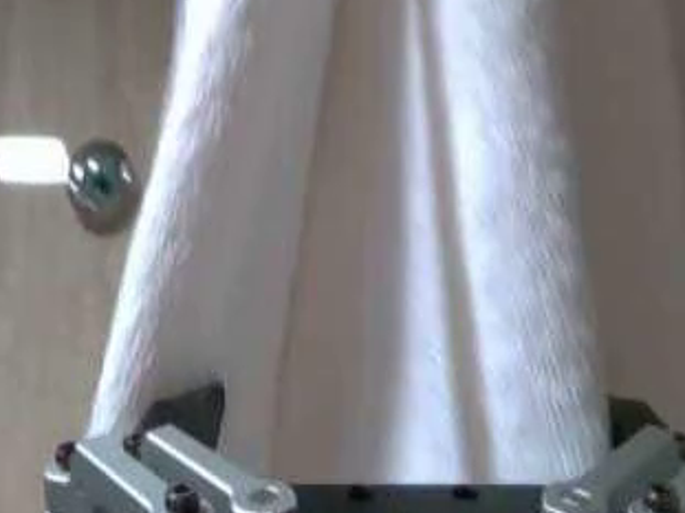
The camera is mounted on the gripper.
**In three-dimensional space, how far apart are the surface at (157, 45) and the surface at (25, 278)?
Options: 0.608 m | 0.306 m**
0.306 m

**What is the direct line distance between the surface at (23, 487) and the surface at (60, 386)?
Options: 0.097 m | 0.046 m**
0.097 m

**distance from camera to the surface at (23, 487)?
Options: 0.258 m | 1.655 m | 0.891 m | 0.480 m**
0.891 m

